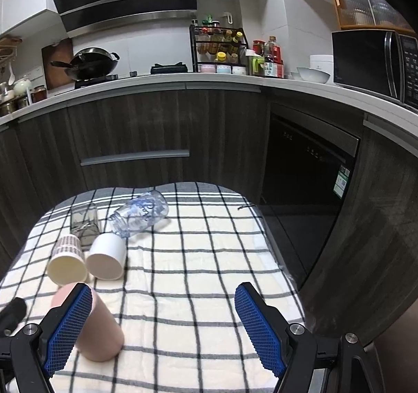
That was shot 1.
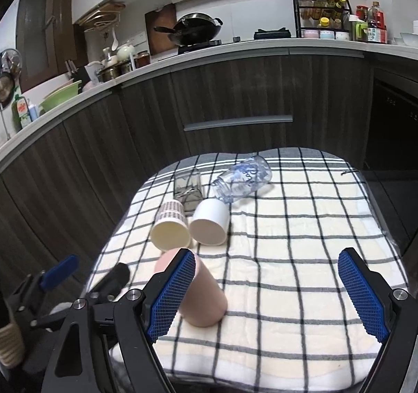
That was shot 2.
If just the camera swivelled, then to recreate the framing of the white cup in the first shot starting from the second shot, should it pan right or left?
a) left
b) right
b) right
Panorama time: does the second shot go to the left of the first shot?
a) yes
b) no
a) yes
